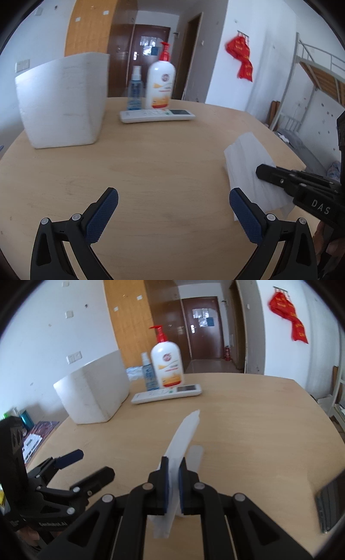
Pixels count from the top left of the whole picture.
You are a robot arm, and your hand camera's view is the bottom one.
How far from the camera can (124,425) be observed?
292 millimetres

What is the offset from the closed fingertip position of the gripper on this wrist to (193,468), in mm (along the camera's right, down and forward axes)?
(26, 20, 39)

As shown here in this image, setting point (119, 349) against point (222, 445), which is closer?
point (222, 445)

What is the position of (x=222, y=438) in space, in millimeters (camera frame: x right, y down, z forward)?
(84, 20, 209)

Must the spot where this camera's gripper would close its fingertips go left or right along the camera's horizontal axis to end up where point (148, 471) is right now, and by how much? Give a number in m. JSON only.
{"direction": "left", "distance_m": 0.038}

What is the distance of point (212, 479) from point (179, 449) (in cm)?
7.6

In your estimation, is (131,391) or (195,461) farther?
(131,391)

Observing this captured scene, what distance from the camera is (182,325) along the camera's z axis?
2.54 m

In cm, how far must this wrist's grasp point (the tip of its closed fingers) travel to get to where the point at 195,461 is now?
5.7

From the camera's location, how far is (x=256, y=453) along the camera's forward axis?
0.17 metres

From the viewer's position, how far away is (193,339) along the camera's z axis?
321.2 centimetres

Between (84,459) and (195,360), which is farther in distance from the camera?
(195,360)

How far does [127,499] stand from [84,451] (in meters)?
0.25

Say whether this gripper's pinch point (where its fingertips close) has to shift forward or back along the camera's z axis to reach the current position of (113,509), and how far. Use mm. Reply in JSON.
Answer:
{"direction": "back", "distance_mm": 71}

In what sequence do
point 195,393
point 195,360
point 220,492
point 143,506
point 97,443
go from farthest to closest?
point 195,360
point 195,393
point 97,443
point 220,492
point 143,506

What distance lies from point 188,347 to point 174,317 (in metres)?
1.32

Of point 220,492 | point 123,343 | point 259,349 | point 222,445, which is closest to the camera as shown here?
point 220,492

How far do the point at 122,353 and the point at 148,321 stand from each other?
1.947ft

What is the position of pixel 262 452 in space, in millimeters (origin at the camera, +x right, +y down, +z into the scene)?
(140, 41, 168)

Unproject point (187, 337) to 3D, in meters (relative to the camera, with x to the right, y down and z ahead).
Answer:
(0.401, -2.516, 3.122)

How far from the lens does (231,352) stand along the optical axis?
9.327ft

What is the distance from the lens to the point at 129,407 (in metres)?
0.35

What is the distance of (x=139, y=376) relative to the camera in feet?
4.50

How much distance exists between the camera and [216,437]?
8.42 inches

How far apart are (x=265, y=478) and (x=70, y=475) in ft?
1.12

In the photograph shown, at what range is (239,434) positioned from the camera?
208 mm

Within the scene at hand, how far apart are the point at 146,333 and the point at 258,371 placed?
1.50 metres
